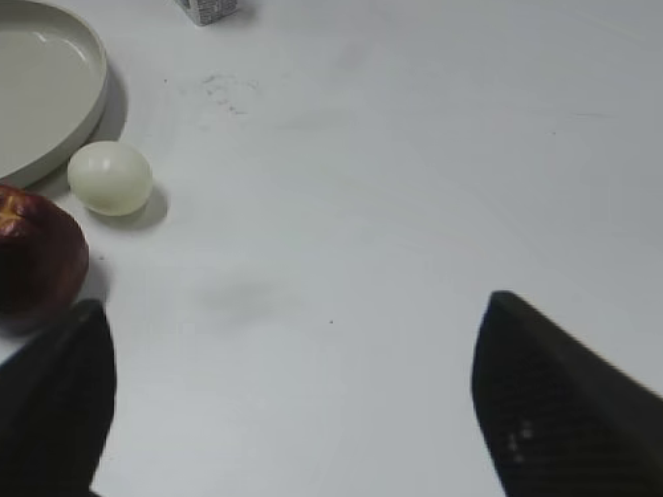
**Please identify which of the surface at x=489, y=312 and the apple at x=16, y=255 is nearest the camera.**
The surface at x=489, y=312

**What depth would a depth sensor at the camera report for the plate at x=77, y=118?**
43.9 cm

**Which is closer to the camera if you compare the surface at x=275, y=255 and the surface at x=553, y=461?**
The surface at x=553, y=461

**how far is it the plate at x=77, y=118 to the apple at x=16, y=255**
16.5 cm

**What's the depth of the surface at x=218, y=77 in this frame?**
46.7 cm

